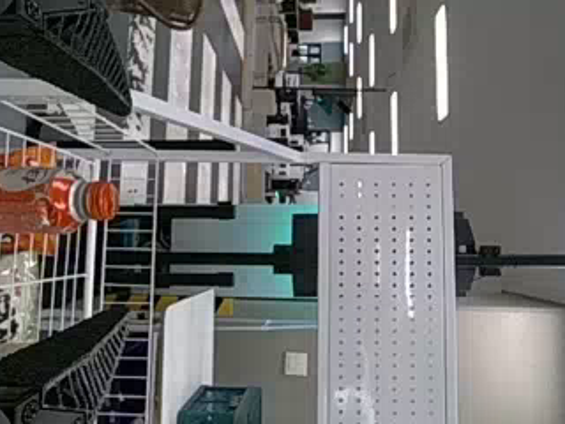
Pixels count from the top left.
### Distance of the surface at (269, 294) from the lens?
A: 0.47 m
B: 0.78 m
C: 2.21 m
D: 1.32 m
C

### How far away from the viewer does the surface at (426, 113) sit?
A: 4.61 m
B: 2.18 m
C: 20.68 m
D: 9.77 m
A

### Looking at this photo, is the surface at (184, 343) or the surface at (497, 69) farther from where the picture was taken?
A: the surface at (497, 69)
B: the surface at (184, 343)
A

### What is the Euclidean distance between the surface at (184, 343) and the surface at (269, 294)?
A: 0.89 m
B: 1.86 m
A

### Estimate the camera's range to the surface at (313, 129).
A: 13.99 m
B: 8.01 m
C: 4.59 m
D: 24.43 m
B

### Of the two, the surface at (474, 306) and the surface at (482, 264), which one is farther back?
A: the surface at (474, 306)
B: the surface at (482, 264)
A

